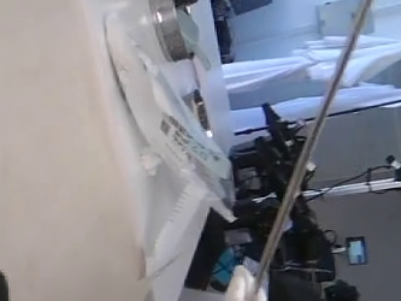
- closest between the spot at pixel 140,291 and the spot at pixel 341,210: the spot at pixel 140,291
- closest between the spot at pixel 57,246 and the spot at pixel 232,6: the spot at pixel 57,246
- closest between the spot at pixel 53,261 and the spot at pixel 91,283: the spot at pixel 53,261
- true distance the spot at pixel 201,4 to the spot at pixel 140,291: 1.308 m
- camera range to the spot at pixel 201,4: 1.913 m
- line length the spot at pixel 341,210 to the spot at pixel 232,6: 2.203 m
